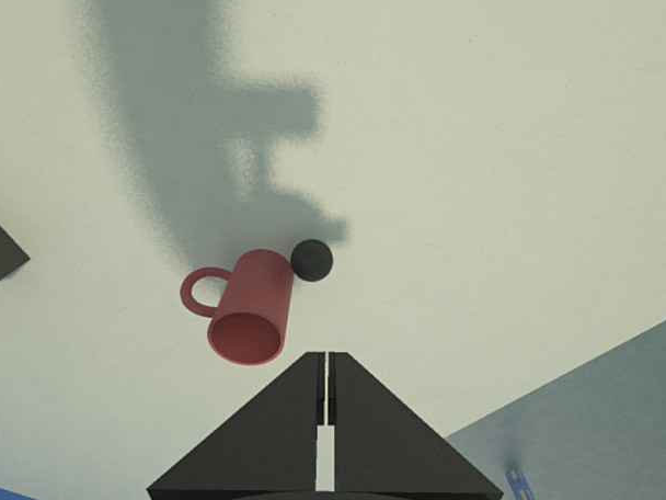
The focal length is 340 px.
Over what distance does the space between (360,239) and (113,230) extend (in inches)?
9.87

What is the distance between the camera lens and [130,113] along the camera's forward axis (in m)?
0.284

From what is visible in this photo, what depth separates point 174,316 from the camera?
0.395 m

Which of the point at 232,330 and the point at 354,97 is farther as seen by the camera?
the point at 232,330

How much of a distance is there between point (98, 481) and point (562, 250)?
0.800 meters

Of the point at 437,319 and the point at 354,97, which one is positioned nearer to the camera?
the point at 354,97

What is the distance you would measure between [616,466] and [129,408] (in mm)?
2409

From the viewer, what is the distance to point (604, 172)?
31.7 cm

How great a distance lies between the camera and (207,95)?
0.912ft

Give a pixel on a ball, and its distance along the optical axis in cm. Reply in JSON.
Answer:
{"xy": [311, 260], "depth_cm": 31.2}

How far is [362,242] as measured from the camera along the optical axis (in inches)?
13.75

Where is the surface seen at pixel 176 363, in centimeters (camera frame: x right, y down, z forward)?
(-20.3, 14.8, 43.4)

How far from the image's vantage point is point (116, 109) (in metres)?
0.282

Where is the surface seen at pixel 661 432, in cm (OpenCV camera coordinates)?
(159.0, 88.6, 164.2)

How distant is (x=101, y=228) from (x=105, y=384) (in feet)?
0.811

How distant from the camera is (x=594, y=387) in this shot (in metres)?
1.467

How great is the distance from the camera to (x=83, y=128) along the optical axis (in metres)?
0.289

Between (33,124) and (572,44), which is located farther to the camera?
(33,124)

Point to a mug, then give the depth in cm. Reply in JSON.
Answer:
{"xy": [252, 293], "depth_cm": 28.6}
